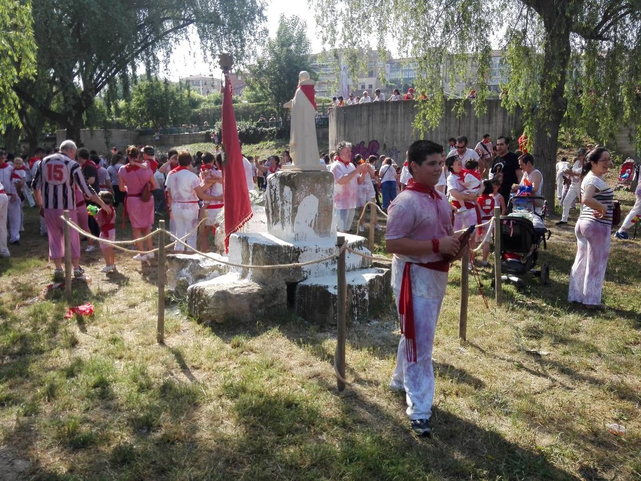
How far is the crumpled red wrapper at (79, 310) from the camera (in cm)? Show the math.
Edges: (65, 314), (94, 310)
True size ~ 32.8 cm
Size in pixels = sqrt((94 - 65)**2 + (314 - 310)**2) = 29 px
Focal length ~ 570 px
Depth = focal length * true size / size in pixels = 570 * 32.8 / 29 = 644.7 cm
